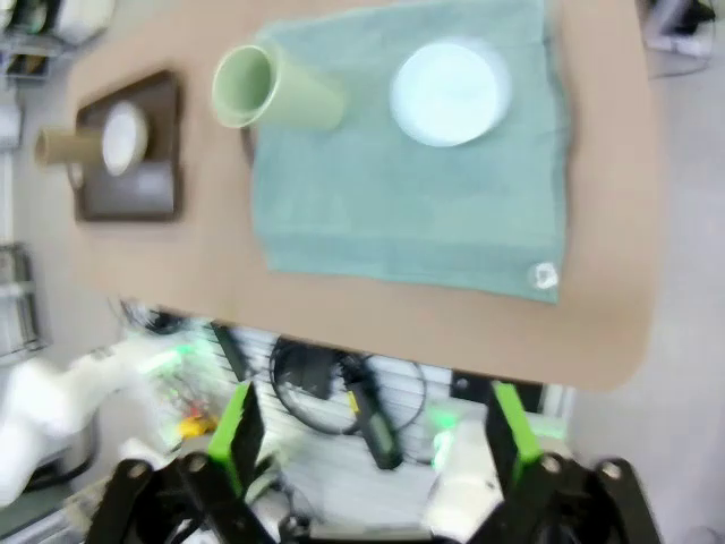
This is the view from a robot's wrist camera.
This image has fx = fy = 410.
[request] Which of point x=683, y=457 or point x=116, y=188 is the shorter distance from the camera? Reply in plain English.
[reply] Closer: point x=116, y=188
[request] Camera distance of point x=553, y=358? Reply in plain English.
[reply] That's 44.8 centimeters.
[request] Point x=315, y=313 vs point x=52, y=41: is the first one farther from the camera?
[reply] No
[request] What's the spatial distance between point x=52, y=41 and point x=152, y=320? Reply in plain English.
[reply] That's roughly 330.9 centimeters.
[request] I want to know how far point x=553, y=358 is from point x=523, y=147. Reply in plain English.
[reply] approx 24.4 centimeters
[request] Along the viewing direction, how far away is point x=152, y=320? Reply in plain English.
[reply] Approximately 92.3 centimeters.
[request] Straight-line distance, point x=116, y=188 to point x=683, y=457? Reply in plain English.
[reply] It's about 194.9 centimeters.
